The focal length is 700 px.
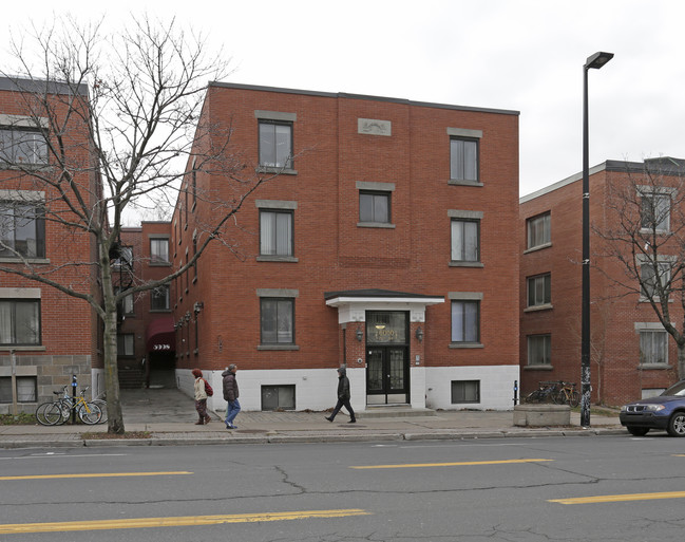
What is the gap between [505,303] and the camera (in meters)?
27.5

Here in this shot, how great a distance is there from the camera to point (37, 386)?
2247 centimetres

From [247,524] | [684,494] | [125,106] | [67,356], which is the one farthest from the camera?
[67,356]

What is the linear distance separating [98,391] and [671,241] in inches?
961

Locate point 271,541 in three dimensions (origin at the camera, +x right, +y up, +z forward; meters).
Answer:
(-0.69, -2.65, 6.92)

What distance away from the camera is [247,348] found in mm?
24422

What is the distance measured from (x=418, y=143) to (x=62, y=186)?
12.7m

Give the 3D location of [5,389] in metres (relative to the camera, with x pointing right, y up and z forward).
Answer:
(-10.63, -3.73, 22.25)

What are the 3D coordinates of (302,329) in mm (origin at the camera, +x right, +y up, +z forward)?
(-1428, -2067, 25078)

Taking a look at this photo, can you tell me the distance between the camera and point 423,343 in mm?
25609

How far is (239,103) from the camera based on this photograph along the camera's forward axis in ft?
80.8

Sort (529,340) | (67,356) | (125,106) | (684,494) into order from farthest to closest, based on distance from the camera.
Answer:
(529,340), (67,356), (125,106), (684,494)

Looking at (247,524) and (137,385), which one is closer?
(247,524)

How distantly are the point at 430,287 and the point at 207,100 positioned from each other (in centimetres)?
1061

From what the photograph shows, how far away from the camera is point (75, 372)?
22594 millimetres

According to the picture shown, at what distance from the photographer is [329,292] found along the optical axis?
25312 millimetres

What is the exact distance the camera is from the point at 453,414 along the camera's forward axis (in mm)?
24703

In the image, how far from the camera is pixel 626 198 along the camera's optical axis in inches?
979

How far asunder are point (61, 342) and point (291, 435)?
940 cm

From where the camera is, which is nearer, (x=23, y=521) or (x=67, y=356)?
(x=23, y=521)

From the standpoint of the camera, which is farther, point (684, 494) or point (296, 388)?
point (296, 388)

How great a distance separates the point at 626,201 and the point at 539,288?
11074 millimetres

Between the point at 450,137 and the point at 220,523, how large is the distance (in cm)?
2178
